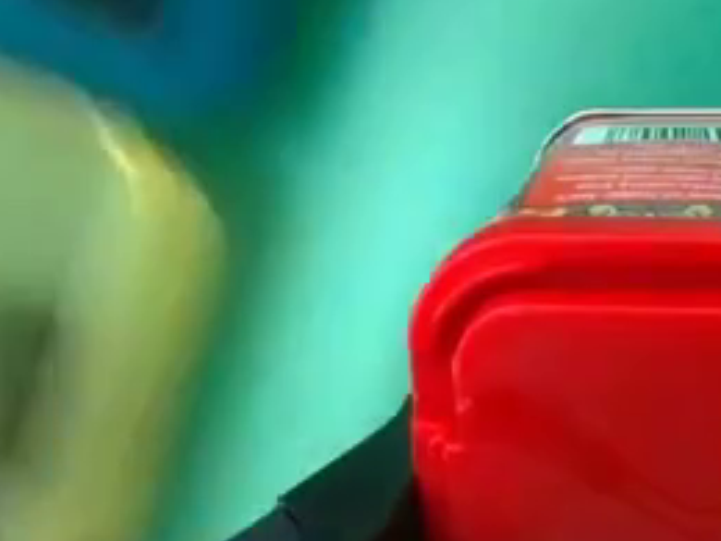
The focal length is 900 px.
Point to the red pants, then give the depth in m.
I can't spot any red pants.
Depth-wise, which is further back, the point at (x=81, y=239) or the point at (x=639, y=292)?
the point at (x=81, y=239)
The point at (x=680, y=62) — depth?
approx. 0.223 m
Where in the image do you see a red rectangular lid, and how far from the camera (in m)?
(x=702, y=411), 0.067 m
